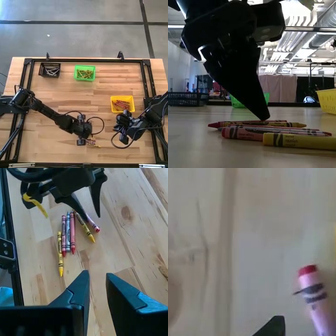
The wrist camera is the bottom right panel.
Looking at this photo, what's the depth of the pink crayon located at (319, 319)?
Around 11.3 centimetres
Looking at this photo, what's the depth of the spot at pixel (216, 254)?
Around 12.8 centimetres
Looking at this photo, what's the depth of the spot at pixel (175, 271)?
Around 12.8 centimetres
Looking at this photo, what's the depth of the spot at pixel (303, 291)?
Around 11.7 centimetres
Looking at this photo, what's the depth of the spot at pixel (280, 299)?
Around 12.0 centimetres
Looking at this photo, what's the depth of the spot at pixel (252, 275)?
Around 12.4 centimetres
